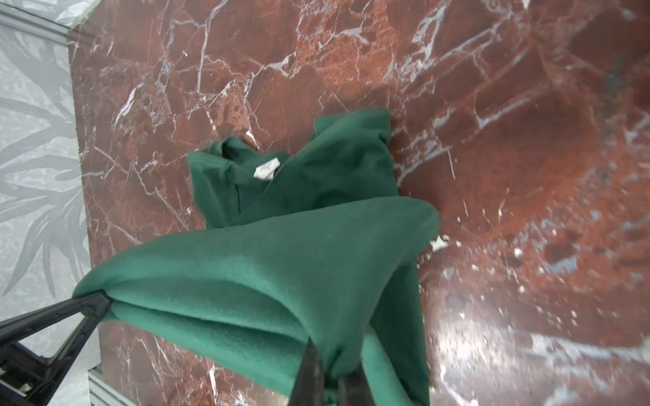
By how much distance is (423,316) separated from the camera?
0.214 metres

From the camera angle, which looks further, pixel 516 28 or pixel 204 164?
pixel 204 164

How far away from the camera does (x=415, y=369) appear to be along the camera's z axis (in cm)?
20.8

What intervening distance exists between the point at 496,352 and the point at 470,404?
4.8cm

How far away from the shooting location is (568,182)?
16.1 centimetres

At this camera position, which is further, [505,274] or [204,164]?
[204,164]

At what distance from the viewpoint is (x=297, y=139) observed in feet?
0.859

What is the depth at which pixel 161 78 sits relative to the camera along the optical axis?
372mm

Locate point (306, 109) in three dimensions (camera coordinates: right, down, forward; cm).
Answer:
(-1.9, -8.9, 25.4)

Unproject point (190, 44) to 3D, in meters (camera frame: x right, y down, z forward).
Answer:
(-0.180, -0.199, 0.334)

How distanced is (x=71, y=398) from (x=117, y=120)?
61.0 centimetres

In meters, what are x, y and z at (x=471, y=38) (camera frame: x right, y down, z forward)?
(0.107, -0.113, 0.180)

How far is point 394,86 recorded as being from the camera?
0.689ft

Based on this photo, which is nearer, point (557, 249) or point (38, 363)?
point (557, 249)

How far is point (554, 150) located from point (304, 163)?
0.179 meters

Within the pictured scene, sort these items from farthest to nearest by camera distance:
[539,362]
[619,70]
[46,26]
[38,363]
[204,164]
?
[46,26] → [204,164] → [38,363] → [539,362] → [619,70]

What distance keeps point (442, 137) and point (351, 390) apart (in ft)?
0.594

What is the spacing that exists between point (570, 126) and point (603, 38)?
50 millimetres

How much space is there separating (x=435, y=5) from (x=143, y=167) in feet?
1.495

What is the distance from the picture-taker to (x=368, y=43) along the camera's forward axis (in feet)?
0.712

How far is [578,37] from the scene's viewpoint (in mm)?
153

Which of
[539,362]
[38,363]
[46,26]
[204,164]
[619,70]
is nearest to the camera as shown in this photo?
[619,70]

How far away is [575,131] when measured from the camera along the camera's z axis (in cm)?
15.7
